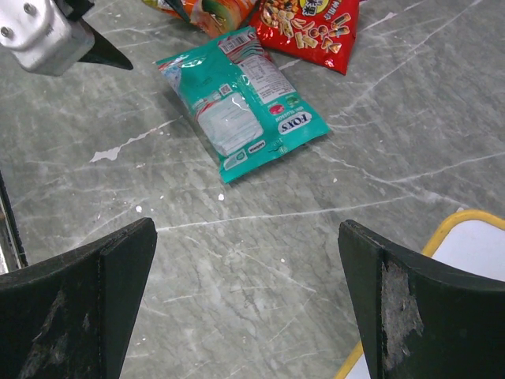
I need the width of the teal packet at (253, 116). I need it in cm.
11.5 centimeters
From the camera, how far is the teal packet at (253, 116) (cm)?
34.7 centimeters
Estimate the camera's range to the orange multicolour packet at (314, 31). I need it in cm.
38.5 centimeters
